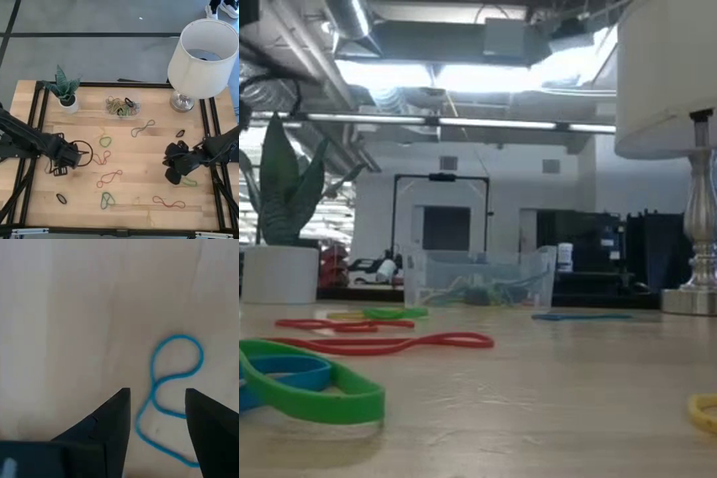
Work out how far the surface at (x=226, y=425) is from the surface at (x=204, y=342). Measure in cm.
8.9 cm
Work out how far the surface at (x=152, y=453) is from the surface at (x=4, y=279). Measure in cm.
18.3 cm
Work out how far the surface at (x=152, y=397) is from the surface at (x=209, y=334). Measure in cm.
6.3 cm
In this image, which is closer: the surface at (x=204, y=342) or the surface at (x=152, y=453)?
The surface at (x=204, y=342)
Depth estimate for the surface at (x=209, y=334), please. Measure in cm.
14.2 cm
